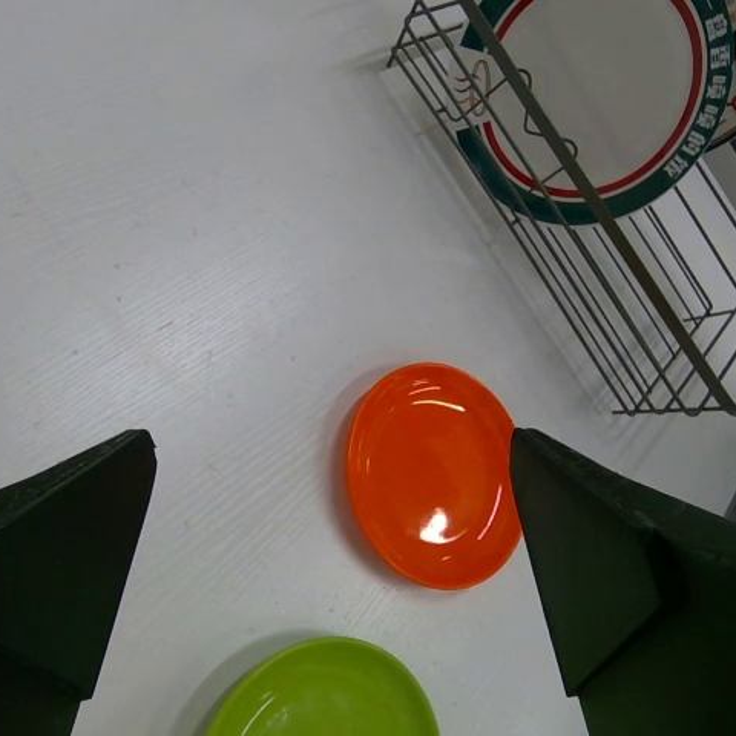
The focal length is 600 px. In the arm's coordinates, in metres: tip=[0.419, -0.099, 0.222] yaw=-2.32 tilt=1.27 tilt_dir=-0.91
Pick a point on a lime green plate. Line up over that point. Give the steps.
Lime green plate: pixel (324, 686)
Where the gripper would land: (163, 522)
Gap right in the image ≈ 0.095 m
Gap up in the image ≈ -0.086 m
Image right, in the arm's axes = (cos(yaw), sin(yaw)) = (cos(-2.32), sin(-2.32)) = (-0.681, -0.732)
Image up, in the arm's axes = (-sin(yaw), cos(yaw)) = (0.732, -0.681)
Move = gap right × image right + gap up × image up = 0.095 × (-0.681, -0.732) + (-0.086) × (0.732, -0.681) = (-0.128, -0.011) m
Goal = tip + move = (0.419, -0.099) + (-0.128, -0.011) = (0.291, -0.110) m
Length of the move = √((-0.128)² + (-0.011)²) = 0.128 m
Lined up already (within 0.02 m)? 0.128 ≥ 0.02, so no
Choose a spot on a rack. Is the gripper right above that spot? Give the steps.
Rack: pixel (672, 313)
Where the gripper would land: (163, 522)
Gap right in the image ≈ 0.312 m
Gap up in the image ≈ 0.144 m
Image right, in the arm's axes = (cos(yaw), sin(yaw)) = (cos(-2.32), sin(-2.32)) = (-0.681, -0.732)
Image up, in the arm's axes = (-sin(yaw), cos(yaw)) = (0.732, -0.681)
Move = gap right × image right + gap up × image up = 0.312 × (-0.681, -0.732) + 0.144 × (0.732, -0.681) = (-0.107, -0.326) m
Goal = tip + move = (0.419, -0.099) + (-0.107, -0.326) = (0.312, -0.425) m
Length of the move = √((-0.107)² + (-0.326)²) = 0.343 m
Lined up (within 0.02 m)? 0.343 ≥ 0.02, so no
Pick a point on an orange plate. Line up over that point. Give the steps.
Orange plate: pixel (430, 433)
Where the gripper would land: (163, 522)
Gap right in the image ≈ 0.174 m
Gap up in the image ≈ 0.067 m
Image right, in the arm's axes = (cos(yaw), sin(yaw)) = (cos(-2.32), sin(-2.32)) = (-0.681, -0.732)
Image up, in the arm's axes = (-sin(yaw), cos(yaw)) = (0.732, -0.681)
Move = gap right × image right + gap up × image up = 0.174 × (-0.681, -0.732) + 0.067 × (0.732, -0.681) = (-0.069, -0.173) m
Goal = tip + move = (0.419, -0.099) + (-0.069, -0.173) = (0.350, -0.272) m
Length of the move = √((-0.069)² + (-0.173)²) = 0.186 m
Lined up already (within 0.02 m)? 0.186 ≥ 0.02, so no
